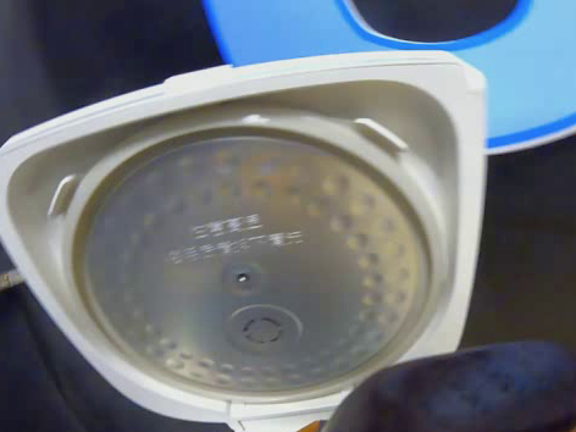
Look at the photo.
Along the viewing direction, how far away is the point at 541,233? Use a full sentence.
In this image, the depth of the point at 541,233 is roughly 21.6 cm.
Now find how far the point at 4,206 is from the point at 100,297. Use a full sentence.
The Euclidean distance from the point at 100,297 to the point at 4,206 measures 7.4 cm.
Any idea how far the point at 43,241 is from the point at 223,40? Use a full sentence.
In the real scene, the point at 43,241 and the point at 223,40 are separated by 17.2 cm, point to point.
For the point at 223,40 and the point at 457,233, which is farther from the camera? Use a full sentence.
Depth comparison of the point at 223,40 and the point at 457,233: the farther is the point at 223,40.
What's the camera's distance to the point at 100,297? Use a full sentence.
From the viewpoint of this photo, the point at 100,297 is 18.5 cm away.
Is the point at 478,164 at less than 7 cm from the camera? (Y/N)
N
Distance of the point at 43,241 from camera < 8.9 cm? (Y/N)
N
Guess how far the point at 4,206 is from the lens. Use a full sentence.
In this image, the depth of the point at 4,206 is roughly 14.7 cm.
